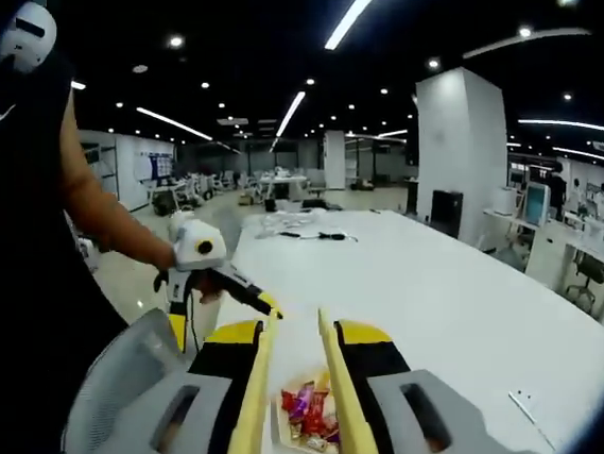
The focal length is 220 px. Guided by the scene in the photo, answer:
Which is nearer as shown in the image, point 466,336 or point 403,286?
point 466,336

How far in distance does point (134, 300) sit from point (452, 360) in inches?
111.45

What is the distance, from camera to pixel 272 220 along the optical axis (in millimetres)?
1427

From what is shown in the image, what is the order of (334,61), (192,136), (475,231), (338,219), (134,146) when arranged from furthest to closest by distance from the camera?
(192,136) → (134,146) → (334,61) → (475,231) → (338,219)

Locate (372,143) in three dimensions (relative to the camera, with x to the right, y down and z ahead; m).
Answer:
(1.991, -2.373, 5.839)

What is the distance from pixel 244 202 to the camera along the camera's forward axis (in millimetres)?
5717

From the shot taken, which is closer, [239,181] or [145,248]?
[145,248]

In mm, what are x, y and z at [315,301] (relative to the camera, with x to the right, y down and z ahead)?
(40, 217, 631)

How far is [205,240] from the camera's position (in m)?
0.300

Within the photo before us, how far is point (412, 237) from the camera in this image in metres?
1.147

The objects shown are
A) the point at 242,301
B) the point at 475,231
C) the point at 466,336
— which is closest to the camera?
the point at 242,301

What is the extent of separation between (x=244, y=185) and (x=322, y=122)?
2.835 meters

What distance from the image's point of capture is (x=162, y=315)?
0.350m

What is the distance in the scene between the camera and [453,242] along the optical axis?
1034 millimetres

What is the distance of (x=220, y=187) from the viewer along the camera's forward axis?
20.881 ft

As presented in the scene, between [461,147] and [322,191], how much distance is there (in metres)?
4.282

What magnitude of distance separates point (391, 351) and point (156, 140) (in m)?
7.405

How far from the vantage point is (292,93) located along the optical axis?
399.3cm

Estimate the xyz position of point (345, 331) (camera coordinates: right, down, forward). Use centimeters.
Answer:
(2.0, 4.8, 9.4)

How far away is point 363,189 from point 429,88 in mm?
4020

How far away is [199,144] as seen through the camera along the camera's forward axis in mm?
5842

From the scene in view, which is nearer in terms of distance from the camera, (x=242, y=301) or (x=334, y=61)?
(x=242, y=301)

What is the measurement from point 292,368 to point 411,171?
6.312m
